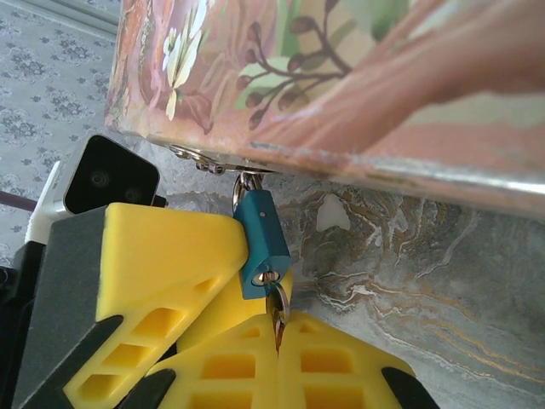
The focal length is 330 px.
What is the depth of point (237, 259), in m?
0.091
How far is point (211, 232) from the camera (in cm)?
9.4
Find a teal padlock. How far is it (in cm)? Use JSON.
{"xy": [269, 256], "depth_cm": 8.7}
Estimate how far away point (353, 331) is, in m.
0.138
